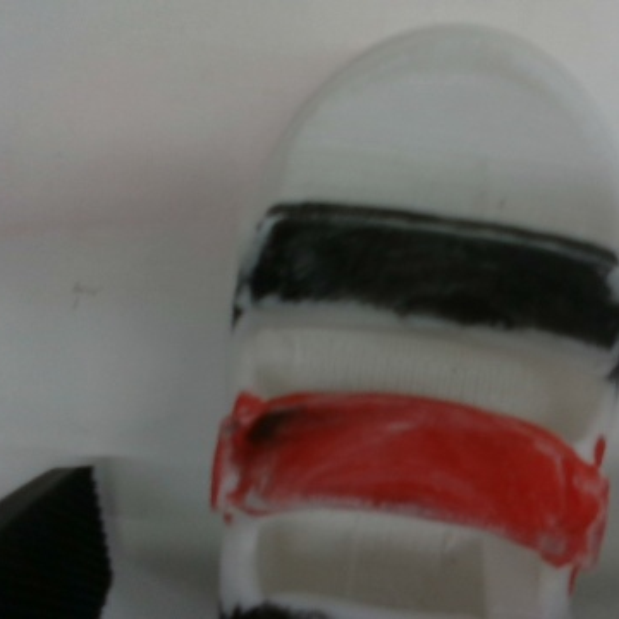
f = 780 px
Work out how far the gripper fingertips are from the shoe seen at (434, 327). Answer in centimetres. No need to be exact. 4 centimetres
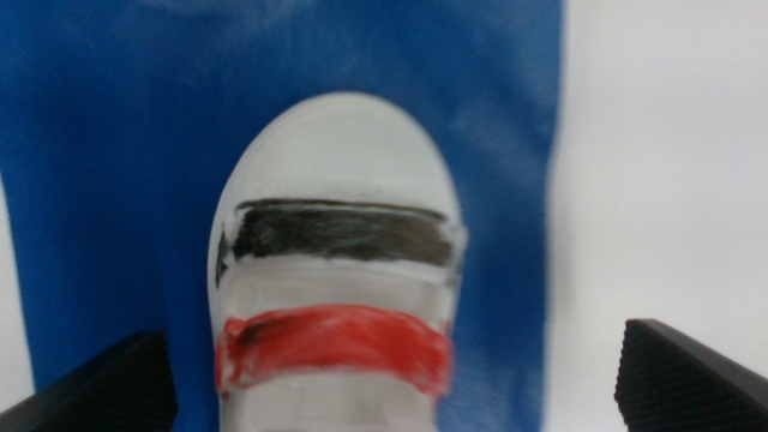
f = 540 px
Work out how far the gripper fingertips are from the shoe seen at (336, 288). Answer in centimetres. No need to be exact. 2 centimetres
